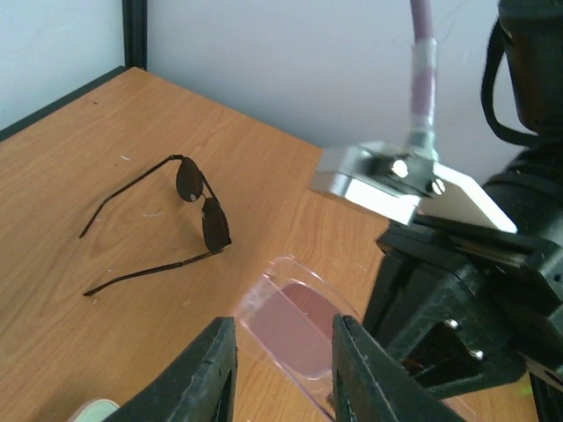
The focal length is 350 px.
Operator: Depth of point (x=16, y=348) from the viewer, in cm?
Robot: 28.4
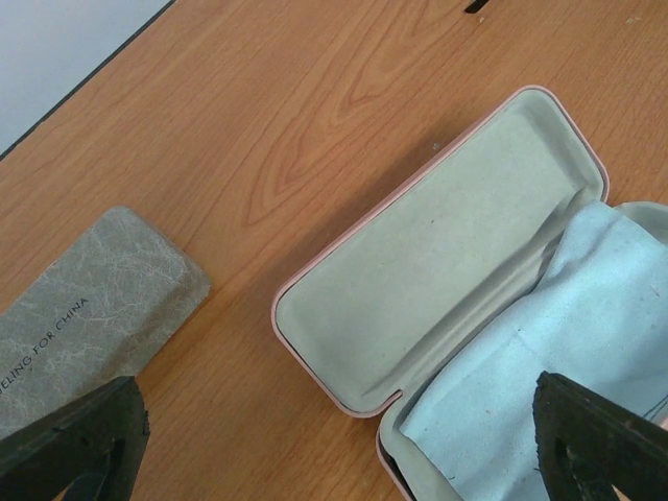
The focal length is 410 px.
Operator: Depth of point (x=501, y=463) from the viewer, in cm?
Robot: 14.9
